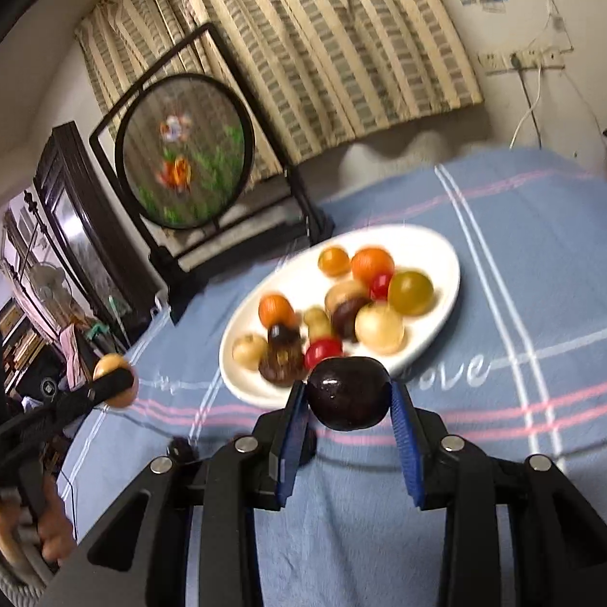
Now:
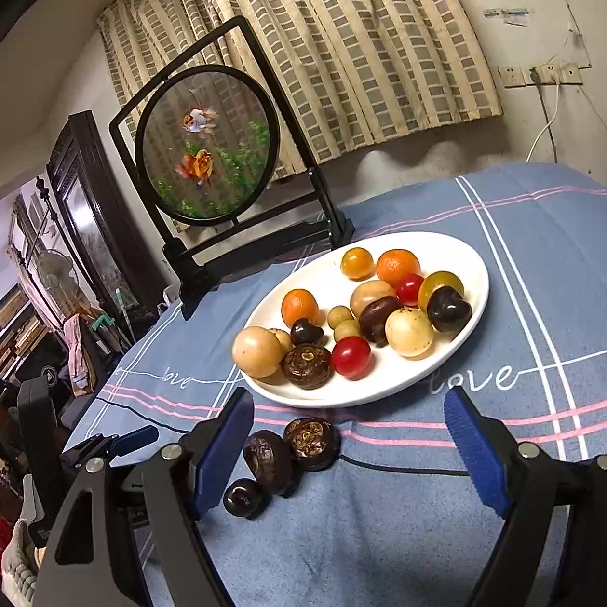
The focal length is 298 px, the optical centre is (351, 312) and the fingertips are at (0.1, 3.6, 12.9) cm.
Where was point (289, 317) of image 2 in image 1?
[266, 321]
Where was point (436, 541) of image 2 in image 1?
[406, 537]
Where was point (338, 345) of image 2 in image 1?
[311, 346]
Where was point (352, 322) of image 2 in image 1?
[325, 322]
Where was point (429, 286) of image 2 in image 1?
[396, 284]
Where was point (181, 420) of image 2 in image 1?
[172, 423]
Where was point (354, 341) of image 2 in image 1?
[326, 341]
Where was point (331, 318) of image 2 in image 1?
[307, 319]
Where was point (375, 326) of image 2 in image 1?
[347, 325]
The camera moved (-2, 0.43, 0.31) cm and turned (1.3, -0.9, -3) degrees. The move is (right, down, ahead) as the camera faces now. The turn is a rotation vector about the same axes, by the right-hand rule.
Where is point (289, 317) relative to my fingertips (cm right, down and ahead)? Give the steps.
Match in image 1: (266, 321)
Lens distortion: too large to triangulate
Estimated depth ≈ 29.6 cm
Right of the camera = (x - centre x) · depth / focal length = (289 - 351) · 29.6 / 298 = -6.2 cm
Down from the camera = (y - centre y) · depth / focal length = (317 - 312) · 29.6 / 298 = 0.5 cm
From the fingertips = (right, down, depth) - fingertips = (-6.2, 0.5, 29.6) - (0.1, 3.6, 12.9) = (-6.3, -3.1, 16.7) cm
Between the fingers? no
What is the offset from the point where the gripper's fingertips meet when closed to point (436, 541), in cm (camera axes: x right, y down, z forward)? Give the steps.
Match in image 1: (406, 537)
Lens distortion: too large to triangulate
Estimated depth ≈ 11.7 cm
Right of the camera ≈ 4.5 cm
Down from the camera ≈ 12.0 cm
From the fingertips = (right, down, depth) - fingertips = (4.5, 12.0, 11.7) - (0.1, 3.6, 12.9) = (4.4, 8.4, -1.2) cm
Between the fingers? no
